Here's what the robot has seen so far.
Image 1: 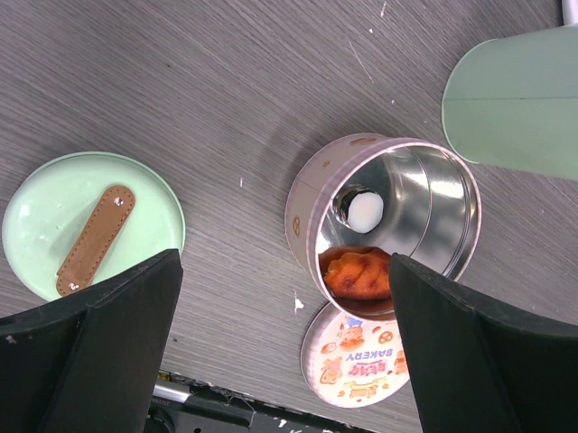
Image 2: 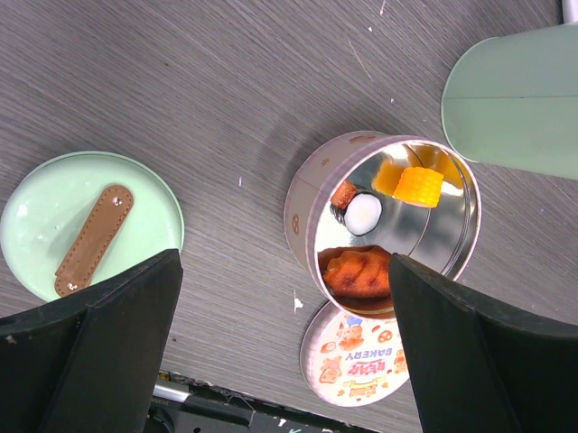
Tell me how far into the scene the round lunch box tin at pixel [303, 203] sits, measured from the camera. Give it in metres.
0.245
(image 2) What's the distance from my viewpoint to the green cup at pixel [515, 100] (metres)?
0.238
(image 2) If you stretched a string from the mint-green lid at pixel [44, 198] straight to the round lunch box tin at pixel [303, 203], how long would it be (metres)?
0.159
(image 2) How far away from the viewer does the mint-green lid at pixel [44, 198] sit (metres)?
0.207
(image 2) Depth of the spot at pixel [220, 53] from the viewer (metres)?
0.236
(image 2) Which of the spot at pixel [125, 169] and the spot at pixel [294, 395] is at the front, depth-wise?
spot at pixel [125, 169]
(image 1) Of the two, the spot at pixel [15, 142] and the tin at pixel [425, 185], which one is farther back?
tin at pixel [425, 185]
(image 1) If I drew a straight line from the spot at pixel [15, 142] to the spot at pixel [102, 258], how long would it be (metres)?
0.090
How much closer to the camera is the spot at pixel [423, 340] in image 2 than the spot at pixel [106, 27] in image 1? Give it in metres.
0.102
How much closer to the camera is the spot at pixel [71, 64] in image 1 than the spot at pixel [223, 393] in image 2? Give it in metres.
0.104
